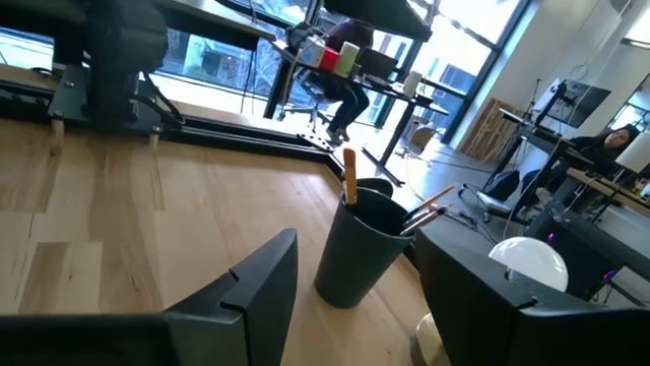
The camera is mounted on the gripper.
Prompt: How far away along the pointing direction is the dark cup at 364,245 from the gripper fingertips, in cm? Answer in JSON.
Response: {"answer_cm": 15.9}

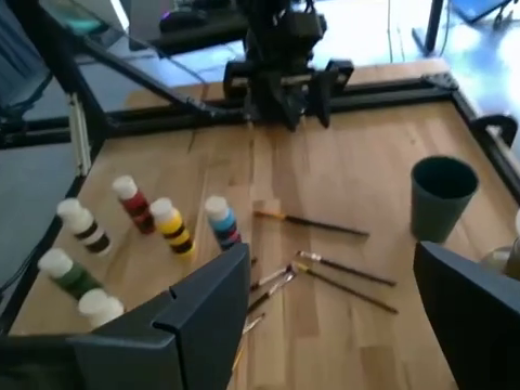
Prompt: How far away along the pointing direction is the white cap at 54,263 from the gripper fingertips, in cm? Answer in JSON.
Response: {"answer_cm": 25.1}

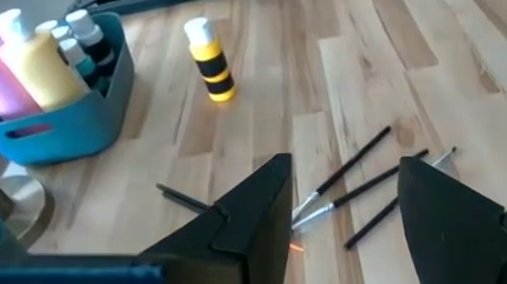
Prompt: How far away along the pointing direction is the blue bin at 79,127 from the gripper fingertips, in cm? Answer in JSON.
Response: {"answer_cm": 29.8}

